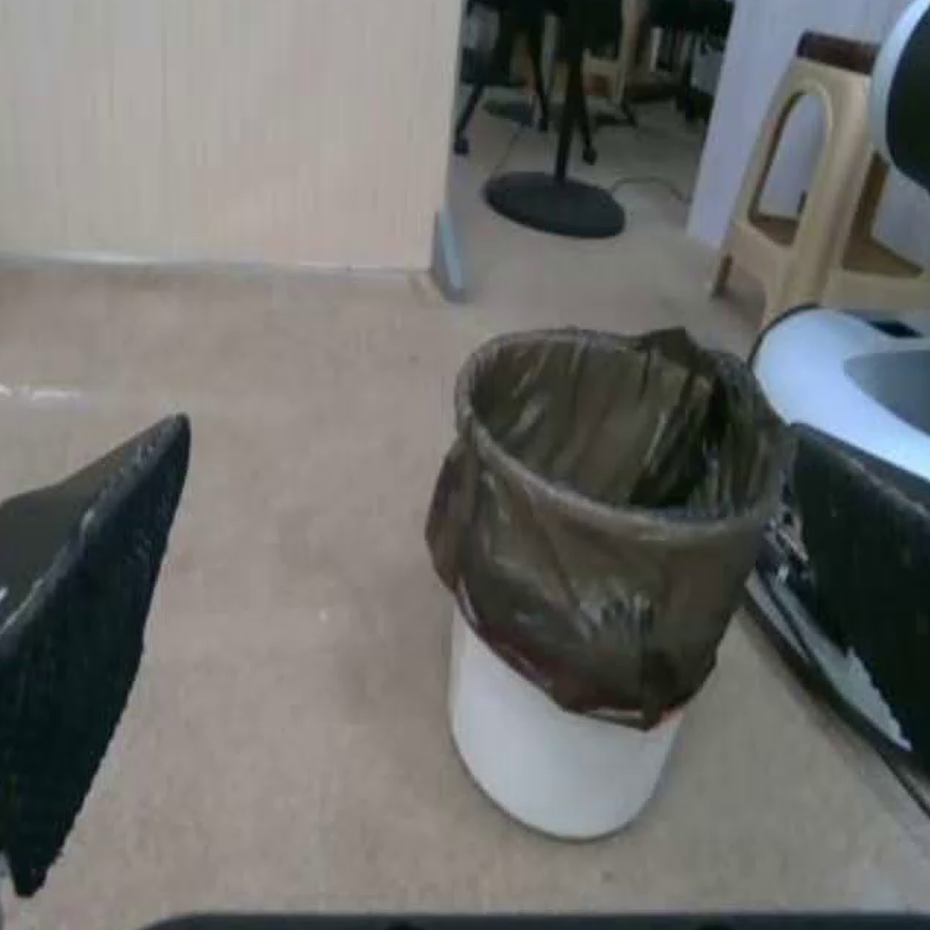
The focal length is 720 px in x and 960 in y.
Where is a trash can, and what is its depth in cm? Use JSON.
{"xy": [626, 612], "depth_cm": 45.8}
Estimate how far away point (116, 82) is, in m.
1.257
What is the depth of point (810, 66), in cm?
136.7
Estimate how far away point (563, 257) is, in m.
1.757
